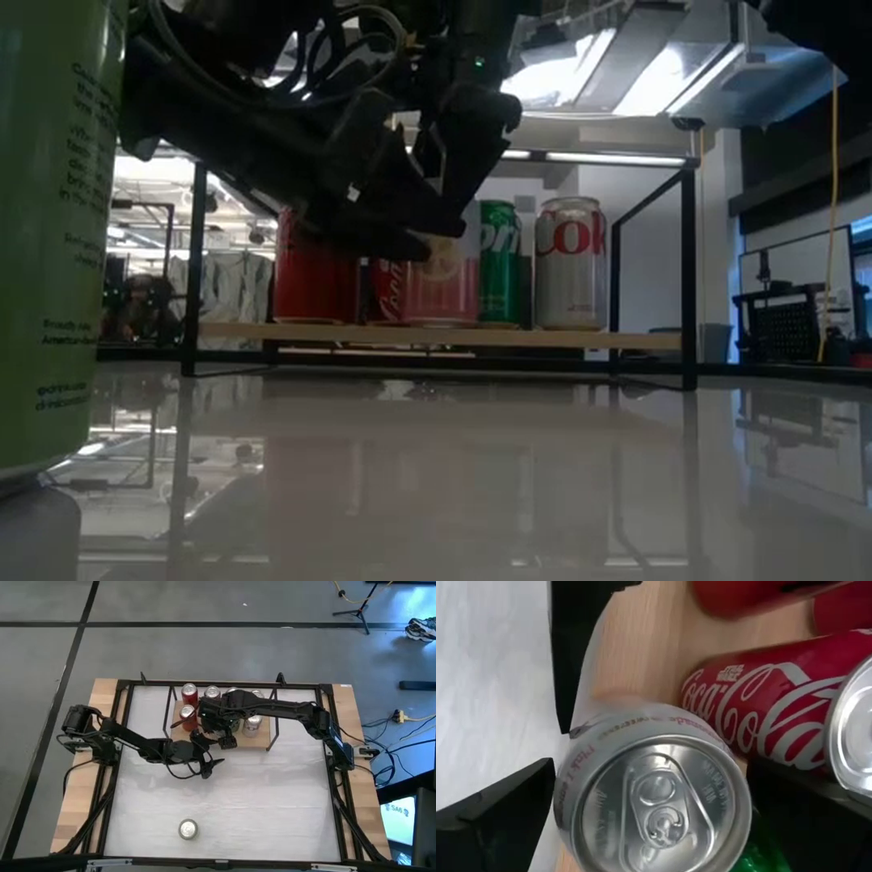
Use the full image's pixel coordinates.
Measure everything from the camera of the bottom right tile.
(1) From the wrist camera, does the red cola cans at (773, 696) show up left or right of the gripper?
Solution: right
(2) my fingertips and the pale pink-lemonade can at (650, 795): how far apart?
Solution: 25mm
